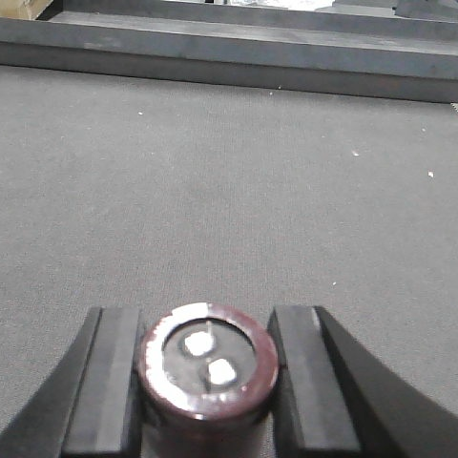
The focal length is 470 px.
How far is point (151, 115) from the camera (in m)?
0.69
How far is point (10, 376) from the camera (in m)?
0.37
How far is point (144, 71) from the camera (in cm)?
77.0
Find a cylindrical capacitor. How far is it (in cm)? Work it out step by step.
Location: (207, 358)
Edges: (141, 380), (275, 380)
Apparent span = 275 - 141 = 134 px
Real span ≈ 2.5 cm
Depth = focal length · real span / apparent span = 470 · 2.5 / 134 = 8.8 cm
